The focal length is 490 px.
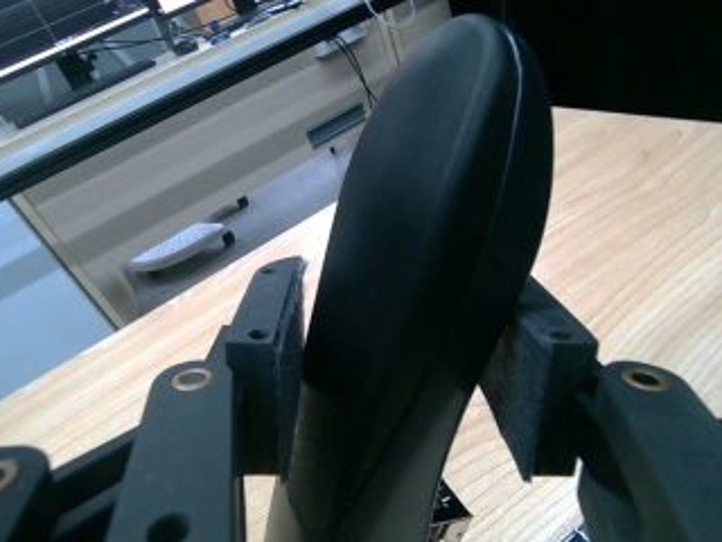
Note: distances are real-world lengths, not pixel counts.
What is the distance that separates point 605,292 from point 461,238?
30.5 cm

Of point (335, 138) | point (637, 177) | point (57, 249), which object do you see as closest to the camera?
point (637, 177)

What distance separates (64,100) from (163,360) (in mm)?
1419

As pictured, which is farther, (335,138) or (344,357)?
(335,138)

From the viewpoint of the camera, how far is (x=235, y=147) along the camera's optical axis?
1.53 metres

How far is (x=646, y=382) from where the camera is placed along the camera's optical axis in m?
0.07

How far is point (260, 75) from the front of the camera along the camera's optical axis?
1.46 metres

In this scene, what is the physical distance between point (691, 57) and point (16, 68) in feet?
6.21

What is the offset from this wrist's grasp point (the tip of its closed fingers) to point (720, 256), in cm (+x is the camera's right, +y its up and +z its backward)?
(23.1, 1.7, -21.6)

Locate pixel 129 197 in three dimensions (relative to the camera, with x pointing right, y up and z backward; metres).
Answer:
(-0.673, 0.213, -1.389)

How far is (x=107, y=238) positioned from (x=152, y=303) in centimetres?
49.6

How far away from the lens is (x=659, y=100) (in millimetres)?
1334

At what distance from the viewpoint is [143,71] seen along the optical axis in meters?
1.51

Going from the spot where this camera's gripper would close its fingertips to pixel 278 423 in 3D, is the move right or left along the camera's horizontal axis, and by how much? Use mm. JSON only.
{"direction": "left", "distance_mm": 17}

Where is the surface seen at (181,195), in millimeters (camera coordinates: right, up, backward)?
(-556, 234, -1488)

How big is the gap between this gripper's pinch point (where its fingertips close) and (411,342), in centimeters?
3.8

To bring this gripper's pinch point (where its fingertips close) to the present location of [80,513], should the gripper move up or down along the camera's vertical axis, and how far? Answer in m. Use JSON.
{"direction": "down", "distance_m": 0.022}

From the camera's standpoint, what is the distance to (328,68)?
1.52 meters

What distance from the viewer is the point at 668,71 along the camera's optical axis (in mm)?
1274

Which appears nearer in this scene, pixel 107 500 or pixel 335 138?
pixel 107 500

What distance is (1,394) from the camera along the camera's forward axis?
1.30 meters

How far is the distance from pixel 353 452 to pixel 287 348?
21 millimetres

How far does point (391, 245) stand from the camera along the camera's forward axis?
0.08 meters

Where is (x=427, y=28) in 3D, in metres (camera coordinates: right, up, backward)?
(0.216, 0.794, -1.609)

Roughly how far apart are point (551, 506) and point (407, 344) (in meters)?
0.21

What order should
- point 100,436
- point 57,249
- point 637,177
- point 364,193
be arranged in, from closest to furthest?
point 364,193, point 100,436, point 637,177, point 57,249
